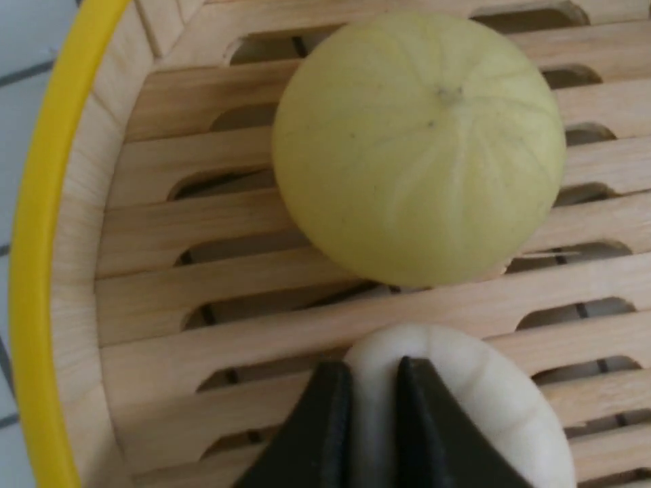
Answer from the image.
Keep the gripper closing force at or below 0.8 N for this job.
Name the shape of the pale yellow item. Round, like a dome
Of the steamer seen at (33, 270) and the point at (243, 193), is the latter farther from the camera? Yes.
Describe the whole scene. Two rounded, bun-like items, one pale yellow and one white, sit on the slats of a round wooden basket with a yellow rim. Dark gripper fingers reach in from the bottom edge near the white one. Light tiles with dark lines show outside the basket and through its gaps.
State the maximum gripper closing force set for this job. 0.8 N
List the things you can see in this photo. A pale yellow bun-like item, a white bun-like item, a slatted wooden basket with a yellow rim, dark gripper fingers and a tiled surface are in view.
Determine whether the white bun seen at (484, 400) is located at a distance greater than 200 millimetres from the camera. No.
